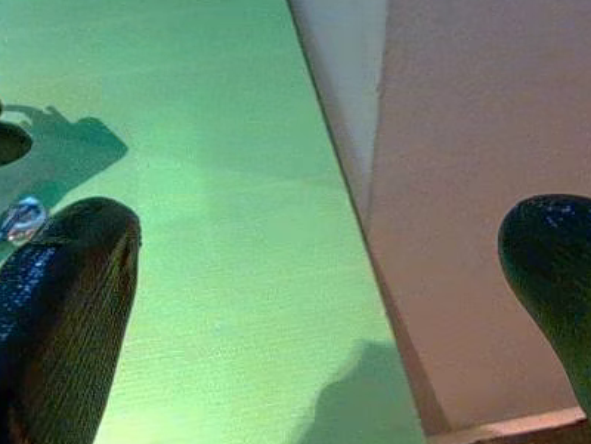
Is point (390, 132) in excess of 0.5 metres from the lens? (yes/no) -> No.
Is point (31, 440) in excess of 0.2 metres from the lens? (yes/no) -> No.
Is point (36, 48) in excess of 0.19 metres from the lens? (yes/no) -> Yes.
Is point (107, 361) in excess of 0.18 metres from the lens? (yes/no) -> No.
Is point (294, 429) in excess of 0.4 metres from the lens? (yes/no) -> No.
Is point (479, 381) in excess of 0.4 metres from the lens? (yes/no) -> Yes.
